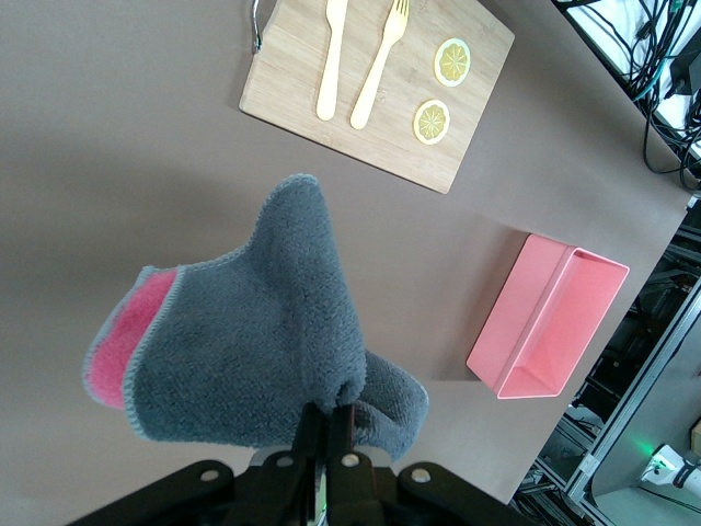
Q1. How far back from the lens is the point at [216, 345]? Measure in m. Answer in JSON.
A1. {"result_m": 0.177}

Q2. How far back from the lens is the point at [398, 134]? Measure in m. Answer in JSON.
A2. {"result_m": 0.577}

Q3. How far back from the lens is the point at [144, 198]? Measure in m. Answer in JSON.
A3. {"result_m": 0.453}

